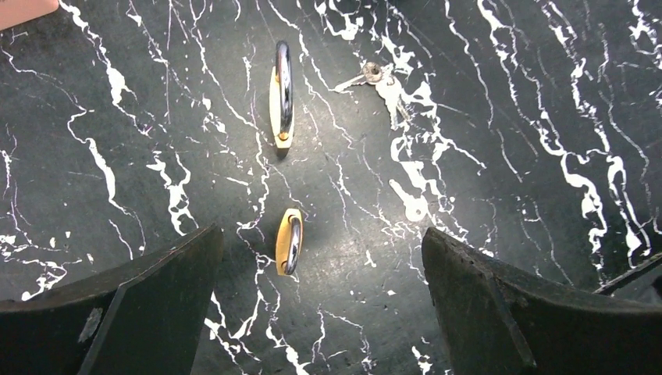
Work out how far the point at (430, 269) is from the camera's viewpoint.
13.8 centimeters
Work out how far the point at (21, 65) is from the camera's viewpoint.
24.7 centimeters
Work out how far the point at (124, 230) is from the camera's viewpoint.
25.7 centimeters
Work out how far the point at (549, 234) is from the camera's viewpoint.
31.5 centimeters
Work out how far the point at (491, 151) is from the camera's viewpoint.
30.6 centimeters
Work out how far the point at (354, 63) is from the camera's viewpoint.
28.7 centimeters
